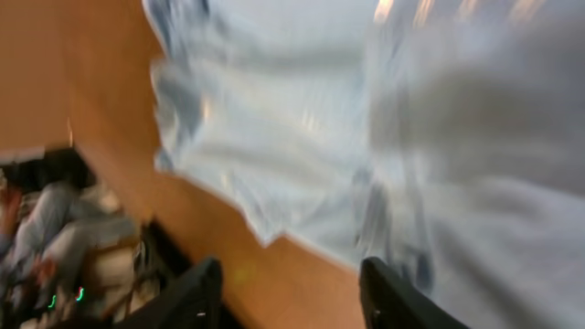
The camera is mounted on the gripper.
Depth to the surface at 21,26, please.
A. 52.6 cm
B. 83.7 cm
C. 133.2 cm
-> A
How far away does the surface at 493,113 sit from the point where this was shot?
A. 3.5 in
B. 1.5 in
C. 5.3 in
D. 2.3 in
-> C
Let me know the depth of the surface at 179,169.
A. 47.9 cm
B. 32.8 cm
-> B
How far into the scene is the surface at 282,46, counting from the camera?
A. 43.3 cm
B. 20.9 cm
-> B
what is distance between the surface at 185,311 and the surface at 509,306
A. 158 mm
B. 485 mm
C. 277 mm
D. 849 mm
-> A
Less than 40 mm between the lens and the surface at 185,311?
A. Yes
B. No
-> B
